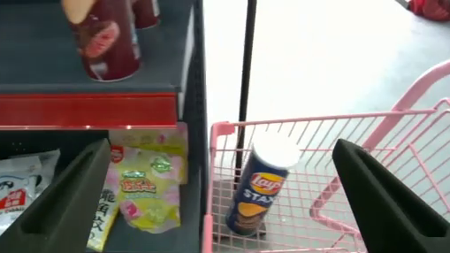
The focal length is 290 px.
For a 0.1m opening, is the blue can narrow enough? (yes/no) Yes.
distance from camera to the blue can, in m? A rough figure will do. 0.40
